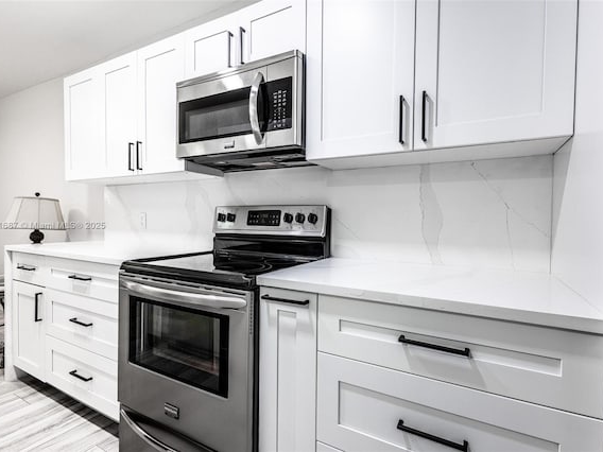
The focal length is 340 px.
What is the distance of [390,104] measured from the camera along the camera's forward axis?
4.24ft

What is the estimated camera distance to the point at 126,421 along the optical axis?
1652 millimetres

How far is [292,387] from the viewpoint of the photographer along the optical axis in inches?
47.7

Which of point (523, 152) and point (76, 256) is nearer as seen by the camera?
point (523, 152)

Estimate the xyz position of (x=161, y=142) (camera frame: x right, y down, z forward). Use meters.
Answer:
(-0.78, -0.47, 1.96)

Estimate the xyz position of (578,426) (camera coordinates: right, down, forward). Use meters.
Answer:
(0.66, 0.48, 0.81)

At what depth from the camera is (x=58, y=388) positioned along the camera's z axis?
86.2 inches

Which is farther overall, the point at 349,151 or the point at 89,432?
the point at 89,432

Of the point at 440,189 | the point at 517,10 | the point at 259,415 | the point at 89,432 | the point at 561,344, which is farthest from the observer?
the point at 89,432

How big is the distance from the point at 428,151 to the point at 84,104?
224 centimetres

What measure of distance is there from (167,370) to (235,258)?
2.04ft

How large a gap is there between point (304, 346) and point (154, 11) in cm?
244

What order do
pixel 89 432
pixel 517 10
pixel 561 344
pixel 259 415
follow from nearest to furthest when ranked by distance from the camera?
1. pixel 561 344
2. pixel 517 10
3. pixel 259 415
4. pixel 89 432

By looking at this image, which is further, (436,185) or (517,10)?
(436,185)

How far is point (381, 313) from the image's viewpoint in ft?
3.42

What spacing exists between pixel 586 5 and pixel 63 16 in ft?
9.91

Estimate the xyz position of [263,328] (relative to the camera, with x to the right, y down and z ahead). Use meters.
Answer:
(-0.14, 0.38, 1.27)

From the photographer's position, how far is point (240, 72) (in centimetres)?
158

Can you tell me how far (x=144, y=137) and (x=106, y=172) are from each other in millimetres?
415

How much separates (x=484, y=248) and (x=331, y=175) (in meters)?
0.80

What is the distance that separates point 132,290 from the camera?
62.6 inches

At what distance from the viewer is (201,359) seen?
1.40 metres

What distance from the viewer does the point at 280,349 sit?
1237 mm
